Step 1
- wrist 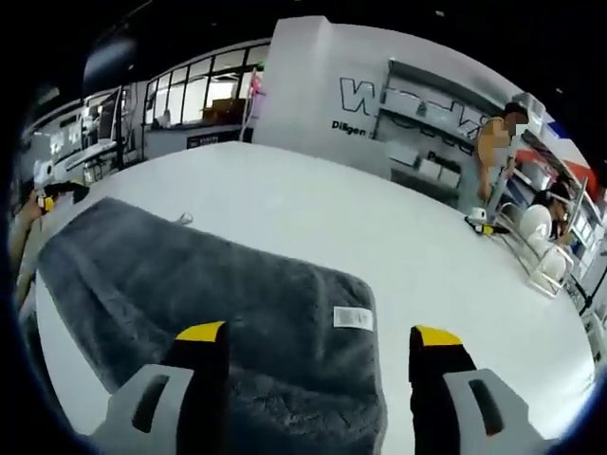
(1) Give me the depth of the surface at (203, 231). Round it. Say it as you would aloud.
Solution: Thirty-one centimetres.
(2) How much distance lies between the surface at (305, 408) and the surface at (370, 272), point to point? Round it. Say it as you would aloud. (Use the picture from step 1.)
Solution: Twenty-three centimetres.
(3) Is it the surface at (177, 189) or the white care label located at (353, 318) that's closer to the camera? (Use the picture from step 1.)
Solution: The white care label located at (353, 318).
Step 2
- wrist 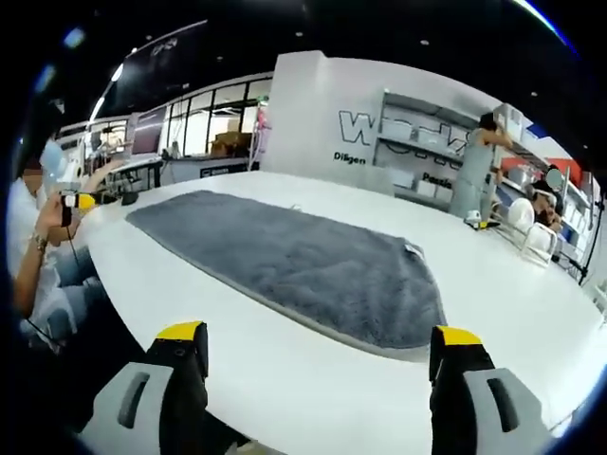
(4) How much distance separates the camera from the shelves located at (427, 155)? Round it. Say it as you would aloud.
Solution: Two hundred twenty-nine centimetres.
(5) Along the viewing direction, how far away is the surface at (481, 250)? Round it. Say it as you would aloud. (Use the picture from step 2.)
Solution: Fifty-one centimetres.
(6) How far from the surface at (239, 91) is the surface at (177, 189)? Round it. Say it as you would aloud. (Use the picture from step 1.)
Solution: Three hundred eighty-eight centimetres.
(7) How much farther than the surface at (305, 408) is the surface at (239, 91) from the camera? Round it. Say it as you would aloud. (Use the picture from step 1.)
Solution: Two hundred eighty-five centimetres.
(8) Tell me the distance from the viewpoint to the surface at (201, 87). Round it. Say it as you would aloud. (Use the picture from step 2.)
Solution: Three hundred twenty-two centimetres.
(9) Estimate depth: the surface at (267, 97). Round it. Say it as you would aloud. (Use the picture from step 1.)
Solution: Two hundred twenty-six centimetres.
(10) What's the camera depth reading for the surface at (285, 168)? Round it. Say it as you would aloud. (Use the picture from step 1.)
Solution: Seventy-two centimetres.
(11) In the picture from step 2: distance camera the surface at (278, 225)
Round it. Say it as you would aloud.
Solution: Forty-two centimetres.
